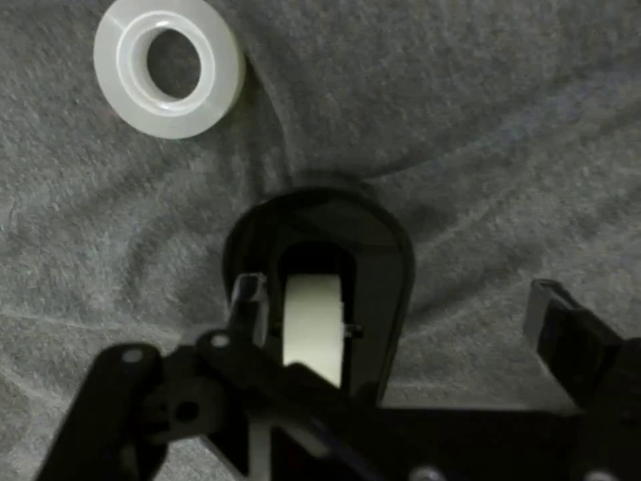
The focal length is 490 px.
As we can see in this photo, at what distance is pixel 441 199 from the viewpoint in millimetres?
211

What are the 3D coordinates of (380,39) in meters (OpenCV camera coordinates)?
(0.023, -0.077, 0.189)

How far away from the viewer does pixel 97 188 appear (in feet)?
0.70

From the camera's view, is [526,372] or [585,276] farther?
[526,372]

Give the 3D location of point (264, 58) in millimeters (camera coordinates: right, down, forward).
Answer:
(-22, -71, 192)

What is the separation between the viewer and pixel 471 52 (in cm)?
19.0

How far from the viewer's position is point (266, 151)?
20.7cm

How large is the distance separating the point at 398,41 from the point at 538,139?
6.9 cm

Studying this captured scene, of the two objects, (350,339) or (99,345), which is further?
(99,345)

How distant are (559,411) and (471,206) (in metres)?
0.12

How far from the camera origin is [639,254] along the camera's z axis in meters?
0.22

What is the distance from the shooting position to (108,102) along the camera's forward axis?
0.663 feet

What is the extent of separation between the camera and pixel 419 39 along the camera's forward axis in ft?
0.62

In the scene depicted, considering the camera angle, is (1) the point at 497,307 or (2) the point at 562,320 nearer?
(2) the point at 562,320

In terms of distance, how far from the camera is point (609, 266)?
221mm

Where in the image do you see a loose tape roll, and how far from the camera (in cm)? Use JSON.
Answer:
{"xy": [169, 67], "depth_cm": 19.2}

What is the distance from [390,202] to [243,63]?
8.3 cm

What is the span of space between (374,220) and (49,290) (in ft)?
0.56
